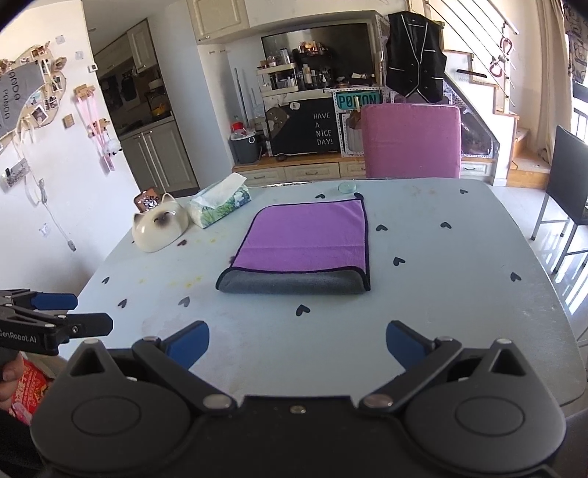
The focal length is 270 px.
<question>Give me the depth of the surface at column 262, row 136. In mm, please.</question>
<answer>About 2398 millimeters</answer>
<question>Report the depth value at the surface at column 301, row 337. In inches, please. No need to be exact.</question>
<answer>About 17 inches</answer>
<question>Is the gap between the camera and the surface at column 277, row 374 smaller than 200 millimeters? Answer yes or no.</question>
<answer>No</answer>
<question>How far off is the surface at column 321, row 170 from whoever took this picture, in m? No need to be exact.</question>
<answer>About 2.28 meters</answer>
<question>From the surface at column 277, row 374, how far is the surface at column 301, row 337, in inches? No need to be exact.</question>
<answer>About 3 inches</answer>
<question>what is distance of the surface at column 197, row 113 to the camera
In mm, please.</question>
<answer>About 2070 millimeters</answer>
